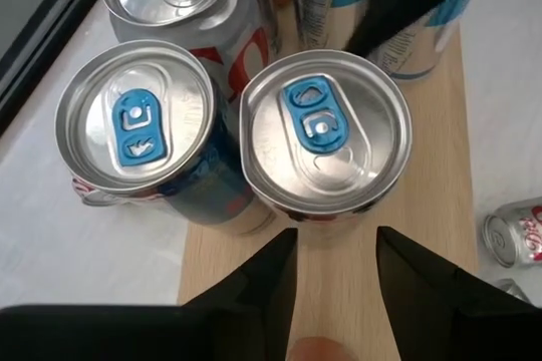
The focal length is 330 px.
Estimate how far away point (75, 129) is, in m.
0.10
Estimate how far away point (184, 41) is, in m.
0.13
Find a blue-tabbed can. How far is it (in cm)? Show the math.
Location: (148, 120)
Opposite edges: (152, 206), (197, 60)
Span in pixels = √((197 − 152)² + (206 − 60)²) = 153 px
Actual span ≈ 4.9 cm
Depth = focal length × actual span ÷ span in pixels = 330 × 4.9 ÷ 153 = 10.6 cm
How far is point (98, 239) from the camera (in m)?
0.38
